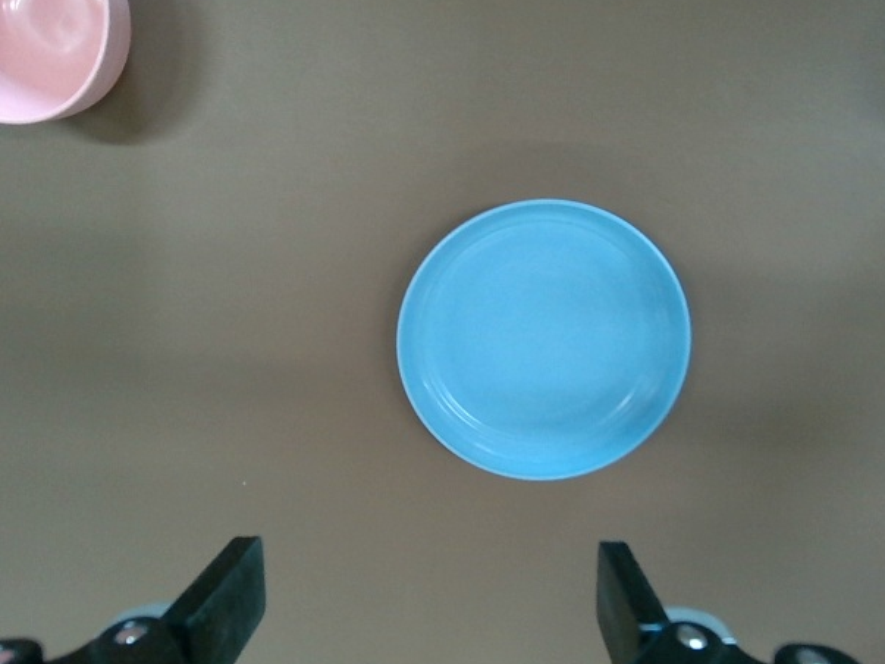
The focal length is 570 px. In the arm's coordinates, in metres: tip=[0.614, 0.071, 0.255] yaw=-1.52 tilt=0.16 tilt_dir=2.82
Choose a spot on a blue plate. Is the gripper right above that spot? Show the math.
Blue plate: at (546, 326)
Spot straight below the gripper: (475, 340)
Offset right in the image ~ 0.051 m
Offset up in the image ~ 0.009 m
Image right, in the arm's axes = (cos(yaw), sin(yaw)) = (cos(-1.52), sin(-1.52)) = (0.051, -0.999)
Image up, in the arm's axes = (-sin(yaw), cos(yaw)) = (0.999, 0.051)
Move = offset right * image right + offset up * image up = 0.051 * (0.051, -0.999) + 0.009 * (0.999, 0.051) = (0.012, -0.050) m
Target = tip + move = (0.614, 0.071) + (0.012, -0.050) = (0.626, 0.021) m
Length of the move = sqrt(0.012**2 + (-0.050)**2) = 0.051 m
Lined up (within 0.02 m)? 0.051 >= 0.02, so no
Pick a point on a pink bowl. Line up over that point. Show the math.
Pink bowl: at (63, 40)
Spot straight below the gripper: (475, 340)
Offset right in the image ~ -0.259 m
Offset up in the image ~ 0.197 m
Image right, in the arm's axes = (cos(yaw), sin(yaw)) = (cos(-1.52), sin(-1.52)) = (0.051, -0.999)
Image up, in the arm's axes = (-sin(yaw), cos(yaw)) = (0.999, 0.051)
Move = offset right * image right + offset up * image up = -0.259 * (0.051, -0.999) + 0.197 * (0.999, 0.051) = (0.184, 0.269) m
Target = tip + move = (0.614, 0.071) + (0.184, 0.269) = (0.798, 0.340) m
Length of the move = sqrt(0.184**2 + 0.269**2) = 0.326 m
Lined up to begin with (within 0.02 m)? 0.326 >= 0.02, so no
